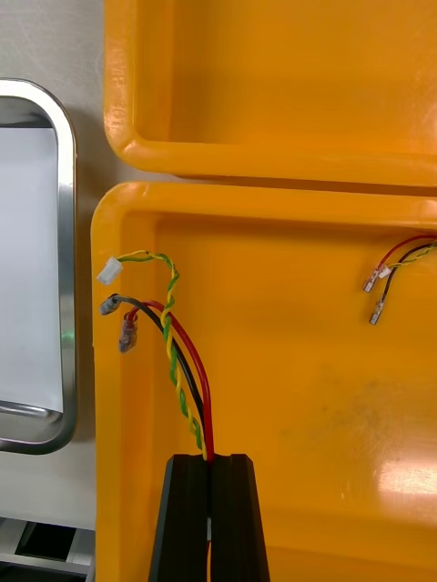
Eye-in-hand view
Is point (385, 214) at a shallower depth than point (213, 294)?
yes
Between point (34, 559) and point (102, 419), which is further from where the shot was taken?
point (34, 559)
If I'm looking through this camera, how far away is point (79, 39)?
23.6 centimeters
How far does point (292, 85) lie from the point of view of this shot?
22.6 centimeters
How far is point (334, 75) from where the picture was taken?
22.3 centimeters
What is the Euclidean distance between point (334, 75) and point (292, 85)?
2.6 centimeters
